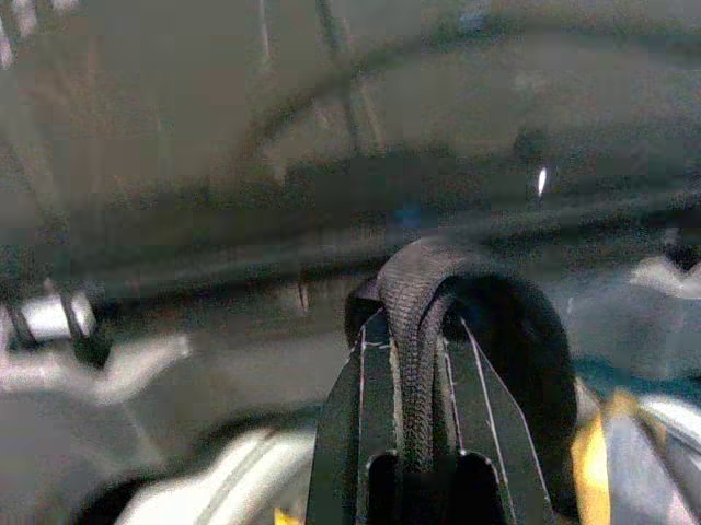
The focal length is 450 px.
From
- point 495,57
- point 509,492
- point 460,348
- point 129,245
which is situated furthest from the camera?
point 129,245

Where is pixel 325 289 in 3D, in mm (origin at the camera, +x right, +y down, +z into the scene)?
(-16, 14, 234)

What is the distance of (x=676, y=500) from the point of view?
19.9cm

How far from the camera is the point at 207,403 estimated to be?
0.246 m

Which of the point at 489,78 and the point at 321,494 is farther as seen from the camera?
the point at 489,78

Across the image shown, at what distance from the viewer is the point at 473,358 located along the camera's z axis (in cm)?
8.0

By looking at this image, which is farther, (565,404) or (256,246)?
(256,246)

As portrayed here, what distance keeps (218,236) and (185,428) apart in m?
0.114

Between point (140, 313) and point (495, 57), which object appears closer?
point (495, 57)

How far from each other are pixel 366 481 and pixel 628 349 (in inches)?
9.44

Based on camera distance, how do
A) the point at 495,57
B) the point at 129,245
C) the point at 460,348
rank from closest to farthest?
the point at 460,348 < the point at 495,57 < the point at 129,245

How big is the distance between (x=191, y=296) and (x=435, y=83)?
0.525ft

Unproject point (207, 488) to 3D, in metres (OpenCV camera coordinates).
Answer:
(-0.094, 0.142, 0.275)

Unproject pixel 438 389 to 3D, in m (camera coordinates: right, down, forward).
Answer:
(0.014, 0.022, 0.075)

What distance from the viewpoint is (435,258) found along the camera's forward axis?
0.091 metres

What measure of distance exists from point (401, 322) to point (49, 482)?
0.695 feet

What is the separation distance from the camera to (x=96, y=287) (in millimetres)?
226

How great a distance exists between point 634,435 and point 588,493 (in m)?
0.042

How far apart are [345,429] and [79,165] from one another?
0.183 metres

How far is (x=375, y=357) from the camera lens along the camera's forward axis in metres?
0.080

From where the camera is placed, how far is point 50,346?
224 millimetres

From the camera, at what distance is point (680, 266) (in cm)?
23.1

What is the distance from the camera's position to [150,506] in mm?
250
